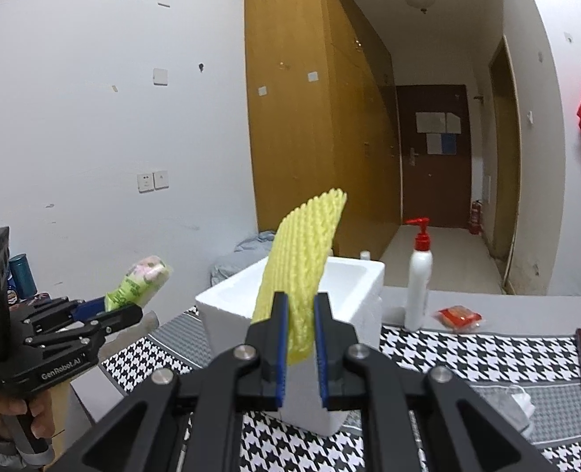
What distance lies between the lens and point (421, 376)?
6.6cm

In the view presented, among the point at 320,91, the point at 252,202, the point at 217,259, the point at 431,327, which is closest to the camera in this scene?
the point at 431,327

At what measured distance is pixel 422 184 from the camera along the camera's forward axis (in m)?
3.484

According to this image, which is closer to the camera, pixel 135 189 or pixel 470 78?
pixel 135 189

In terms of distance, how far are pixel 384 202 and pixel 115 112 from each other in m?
2.499

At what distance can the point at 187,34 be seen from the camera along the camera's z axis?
3.682 ft

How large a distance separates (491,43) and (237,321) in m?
2.975

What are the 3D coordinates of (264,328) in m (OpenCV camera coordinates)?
(-0.010, 0.033, 0.094)

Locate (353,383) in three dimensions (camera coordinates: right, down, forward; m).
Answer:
(0.017, 0.041, 0.067)

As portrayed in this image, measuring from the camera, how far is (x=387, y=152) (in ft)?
9.001

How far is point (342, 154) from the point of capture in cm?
156.5

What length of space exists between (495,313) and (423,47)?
3867mm

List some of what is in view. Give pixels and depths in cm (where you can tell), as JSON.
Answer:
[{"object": "yellow foam net sleeve", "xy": [300, 269]}, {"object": "pump bottle", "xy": [418, 283], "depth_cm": 40.4}, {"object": "white foam box", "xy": [357, 278]}]

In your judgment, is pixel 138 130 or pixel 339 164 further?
pixel 339 164

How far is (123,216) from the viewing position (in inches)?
40.62

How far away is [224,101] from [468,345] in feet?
5.421

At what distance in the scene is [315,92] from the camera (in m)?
1.396

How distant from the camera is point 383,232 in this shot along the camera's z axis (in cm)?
273.1
